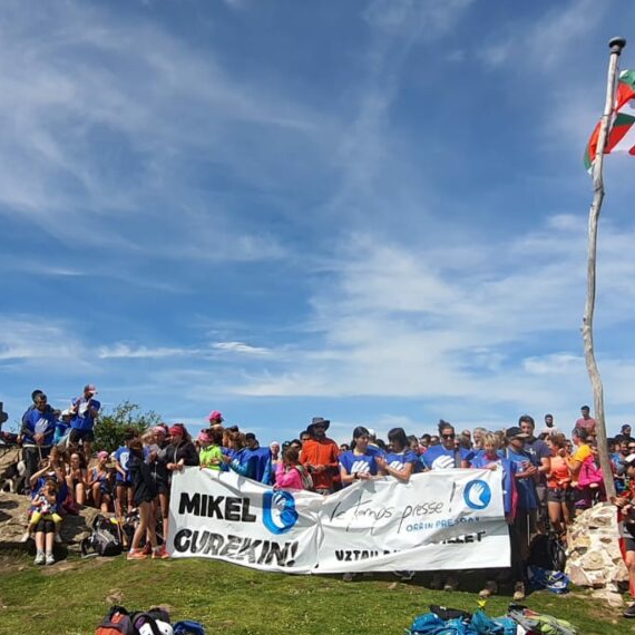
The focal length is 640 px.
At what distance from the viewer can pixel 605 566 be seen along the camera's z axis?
32.0 feet

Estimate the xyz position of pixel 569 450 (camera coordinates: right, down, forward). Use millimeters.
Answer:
(5040, 2662, 12768)

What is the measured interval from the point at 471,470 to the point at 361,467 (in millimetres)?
1901

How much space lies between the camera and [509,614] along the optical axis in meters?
7.50

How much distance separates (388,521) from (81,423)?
26.8 ft

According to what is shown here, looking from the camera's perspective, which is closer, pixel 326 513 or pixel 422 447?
pixel 326 513

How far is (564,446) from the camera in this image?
1241 centimetres

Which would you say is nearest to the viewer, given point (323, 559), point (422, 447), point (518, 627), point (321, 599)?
point (518, 627)

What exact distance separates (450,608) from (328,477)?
12.0 feet

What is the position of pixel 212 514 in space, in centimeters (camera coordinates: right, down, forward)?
(-187, 349, 1127)

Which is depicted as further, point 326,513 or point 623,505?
point 326,513

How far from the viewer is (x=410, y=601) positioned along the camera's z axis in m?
8.90

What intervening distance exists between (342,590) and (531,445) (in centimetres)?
445

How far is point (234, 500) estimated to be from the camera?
37.0 ft

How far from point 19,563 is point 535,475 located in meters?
9.45

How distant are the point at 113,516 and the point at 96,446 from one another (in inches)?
504

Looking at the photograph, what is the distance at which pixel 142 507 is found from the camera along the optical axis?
35.9 ft

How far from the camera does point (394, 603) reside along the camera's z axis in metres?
8.75

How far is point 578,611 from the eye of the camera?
29.2ft

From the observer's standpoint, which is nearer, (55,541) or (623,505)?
(623,505)

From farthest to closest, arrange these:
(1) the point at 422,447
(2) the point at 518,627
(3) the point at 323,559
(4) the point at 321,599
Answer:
(1) the point at 422,447 → (3) the point at 323,559 → (4) the point at 321,599 → (2) the point at 518,627

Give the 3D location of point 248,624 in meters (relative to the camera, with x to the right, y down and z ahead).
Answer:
(-0.83, 3.70, 7.66)

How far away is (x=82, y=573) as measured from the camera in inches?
419
